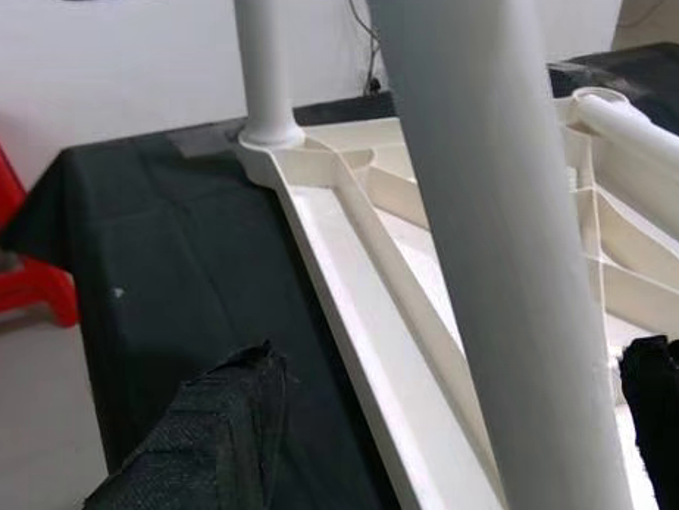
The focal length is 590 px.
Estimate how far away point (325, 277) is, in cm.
35.9
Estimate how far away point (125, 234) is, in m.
0.423
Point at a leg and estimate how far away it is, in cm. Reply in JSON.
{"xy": [507, 296], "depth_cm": 12.9}
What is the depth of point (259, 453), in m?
0.087
